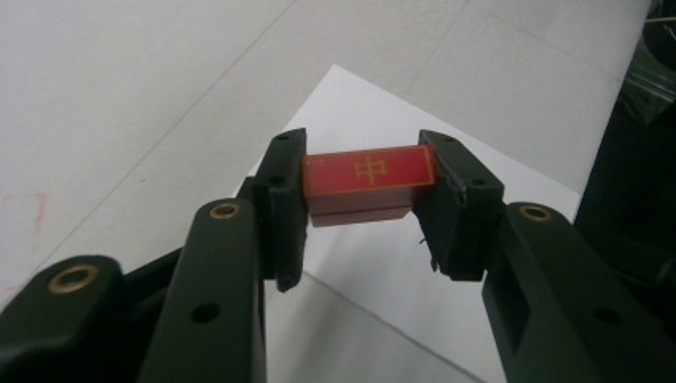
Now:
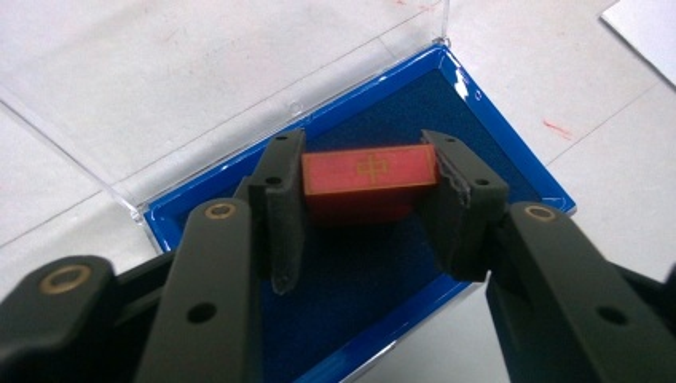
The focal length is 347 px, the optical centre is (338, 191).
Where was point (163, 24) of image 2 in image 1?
out of view
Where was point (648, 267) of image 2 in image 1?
out of view
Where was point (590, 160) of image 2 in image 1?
out of view
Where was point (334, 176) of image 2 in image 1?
moved
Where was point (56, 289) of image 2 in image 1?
on the gripper
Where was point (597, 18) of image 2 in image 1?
hidden
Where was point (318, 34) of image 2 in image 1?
out of view
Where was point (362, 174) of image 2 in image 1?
moved
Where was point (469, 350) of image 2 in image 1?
out of view
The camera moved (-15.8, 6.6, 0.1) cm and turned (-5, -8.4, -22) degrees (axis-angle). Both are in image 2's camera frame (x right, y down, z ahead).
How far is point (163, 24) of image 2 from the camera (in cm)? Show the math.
Match in image 1: out of view, so can't triangulate
Depth by eye ~ 15.5 cm
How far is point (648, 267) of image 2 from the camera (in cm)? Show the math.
Match in image 1: out of view, so can't triangulate
Depth by eye ~ 13.7 cm
